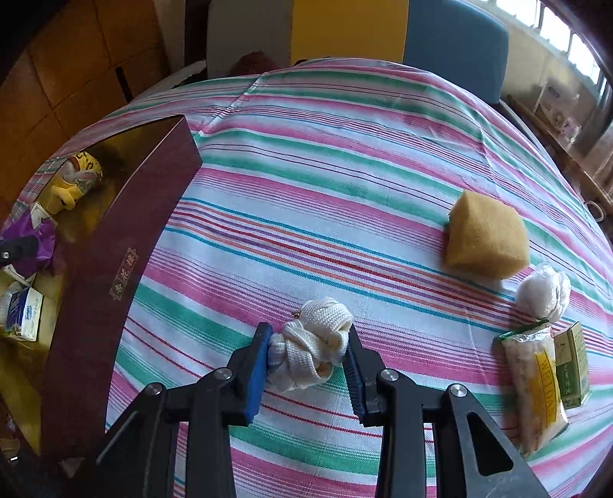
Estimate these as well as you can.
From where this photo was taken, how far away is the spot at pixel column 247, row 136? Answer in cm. 21.3 centimeters
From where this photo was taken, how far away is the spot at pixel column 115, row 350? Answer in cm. 10.9 centimeters
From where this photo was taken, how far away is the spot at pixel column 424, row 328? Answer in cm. 12.7 centimeters
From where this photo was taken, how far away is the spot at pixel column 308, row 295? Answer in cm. 13.7 centimeters
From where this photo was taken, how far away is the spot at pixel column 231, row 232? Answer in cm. 15.7 centimeters
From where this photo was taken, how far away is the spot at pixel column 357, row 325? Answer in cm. 12.9 centimeters
